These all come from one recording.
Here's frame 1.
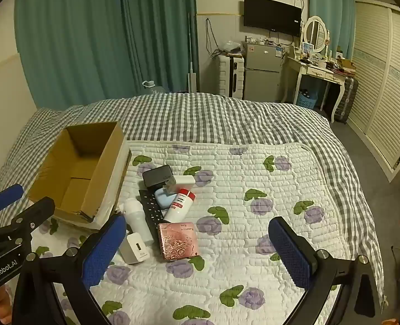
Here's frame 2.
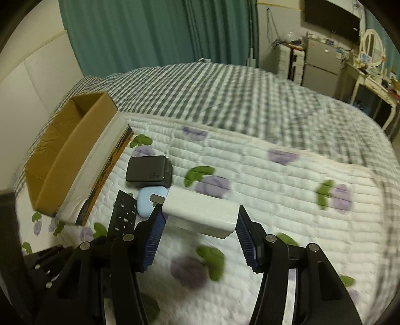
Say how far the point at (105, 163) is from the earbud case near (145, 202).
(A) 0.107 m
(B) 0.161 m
(A) 0.107 m
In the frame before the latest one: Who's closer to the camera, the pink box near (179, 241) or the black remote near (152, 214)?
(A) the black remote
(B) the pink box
(B) the pink box
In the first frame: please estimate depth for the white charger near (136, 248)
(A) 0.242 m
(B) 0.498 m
(A) 0.242 m
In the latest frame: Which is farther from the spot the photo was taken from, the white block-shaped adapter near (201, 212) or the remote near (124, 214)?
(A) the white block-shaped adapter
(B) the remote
(B) the remote
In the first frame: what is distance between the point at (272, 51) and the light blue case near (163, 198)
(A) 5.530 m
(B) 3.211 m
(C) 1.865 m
(C) 1.865 m
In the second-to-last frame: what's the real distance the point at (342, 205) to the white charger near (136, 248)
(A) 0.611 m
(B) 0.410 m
(B) 0.410 m
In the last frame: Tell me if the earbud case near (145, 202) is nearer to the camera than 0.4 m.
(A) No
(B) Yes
(B) Yes
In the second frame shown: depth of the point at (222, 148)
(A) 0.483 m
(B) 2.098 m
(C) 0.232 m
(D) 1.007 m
(C) 0.232 m
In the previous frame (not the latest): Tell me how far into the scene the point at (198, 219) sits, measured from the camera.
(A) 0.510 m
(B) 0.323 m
(B) 0.323 m
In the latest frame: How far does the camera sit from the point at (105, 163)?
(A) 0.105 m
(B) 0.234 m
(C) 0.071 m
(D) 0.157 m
(B) 0.234 m
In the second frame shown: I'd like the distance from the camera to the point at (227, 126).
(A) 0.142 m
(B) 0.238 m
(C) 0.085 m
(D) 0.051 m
(B) 0.238 m
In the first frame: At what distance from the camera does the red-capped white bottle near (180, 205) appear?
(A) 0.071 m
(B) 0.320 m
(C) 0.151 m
(B) 0.320 m
